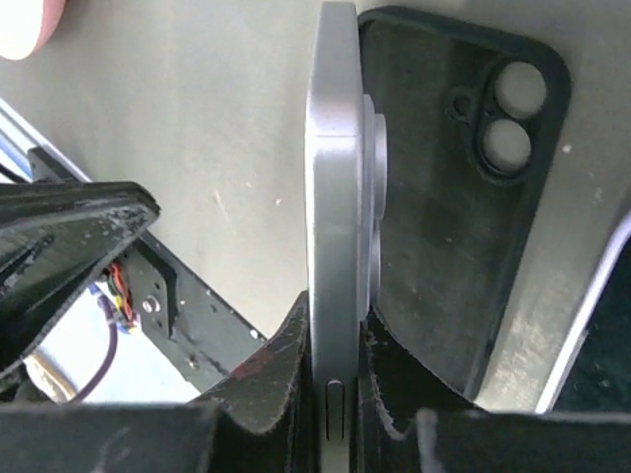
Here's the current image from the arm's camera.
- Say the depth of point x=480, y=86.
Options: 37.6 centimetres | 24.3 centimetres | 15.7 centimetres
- 15.7 centimetres
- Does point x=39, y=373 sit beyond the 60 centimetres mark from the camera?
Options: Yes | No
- Yes
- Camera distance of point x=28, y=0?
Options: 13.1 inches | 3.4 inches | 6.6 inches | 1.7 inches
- 13.1 inches
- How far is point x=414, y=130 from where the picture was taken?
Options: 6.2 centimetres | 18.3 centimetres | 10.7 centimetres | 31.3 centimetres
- 18.3 centimetres
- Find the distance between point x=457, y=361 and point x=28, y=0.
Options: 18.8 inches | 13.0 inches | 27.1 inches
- 13.0 inches
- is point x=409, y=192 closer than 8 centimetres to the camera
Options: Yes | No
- No
